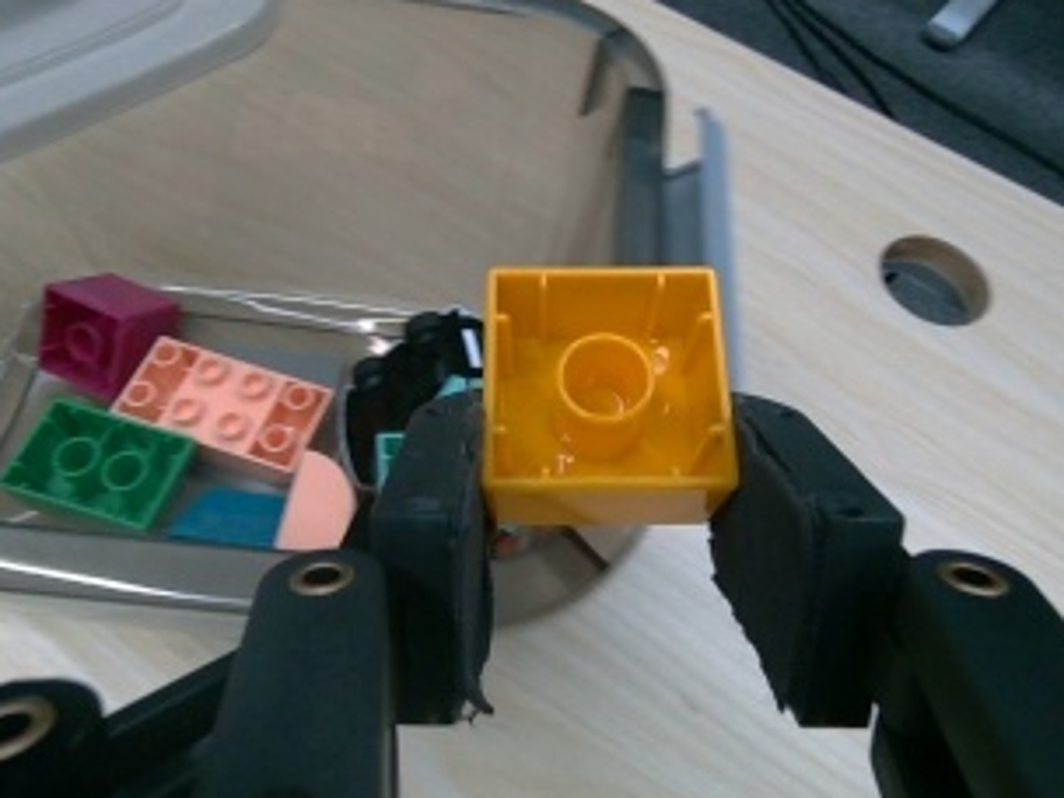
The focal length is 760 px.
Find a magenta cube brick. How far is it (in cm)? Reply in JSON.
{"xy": [110, 316], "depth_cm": 25.0}
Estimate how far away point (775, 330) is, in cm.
31.3
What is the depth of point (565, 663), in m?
0.242
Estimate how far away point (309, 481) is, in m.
0.224
